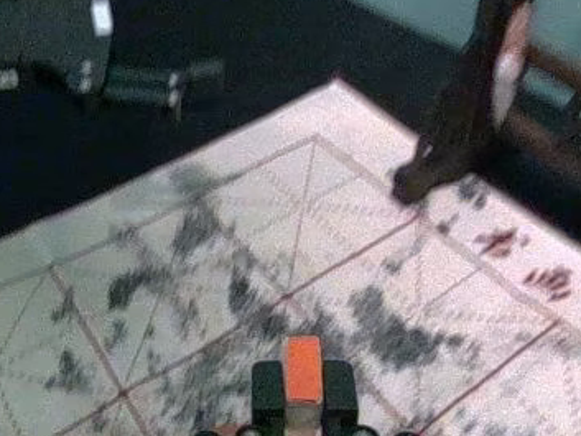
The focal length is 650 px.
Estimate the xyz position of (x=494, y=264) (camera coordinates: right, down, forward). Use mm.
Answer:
(113, 25, 365)

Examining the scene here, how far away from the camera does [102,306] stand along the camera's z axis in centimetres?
35.3

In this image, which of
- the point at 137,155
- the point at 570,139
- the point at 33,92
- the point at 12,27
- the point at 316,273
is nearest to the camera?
the point at 12,27

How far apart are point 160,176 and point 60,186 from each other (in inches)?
2.59

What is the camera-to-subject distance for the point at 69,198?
0.413 metres

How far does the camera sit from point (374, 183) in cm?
41.4

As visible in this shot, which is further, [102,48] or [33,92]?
[33,92]

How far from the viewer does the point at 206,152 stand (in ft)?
1.448

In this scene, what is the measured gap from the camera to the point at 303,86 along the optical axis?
1.614 ft

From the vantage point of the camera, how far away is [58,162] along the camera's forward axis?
0.438 metres

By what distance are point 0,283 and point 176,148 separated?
145 mm

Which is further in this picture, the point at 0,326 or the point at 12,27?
the point at 0,326

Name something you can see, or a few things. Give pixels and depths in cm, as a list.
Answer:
- block (305, 374): 15.9 cm

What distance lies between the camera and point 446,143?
386 millimetres

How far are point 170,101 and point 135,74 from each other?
0.022 metres

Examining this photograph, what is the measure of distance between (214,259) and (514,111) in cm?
18.9

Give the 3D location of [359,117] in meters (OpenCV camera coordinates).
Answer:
(0.049, -0.072, 0.462)

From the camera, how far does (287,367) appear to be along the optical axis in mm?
160
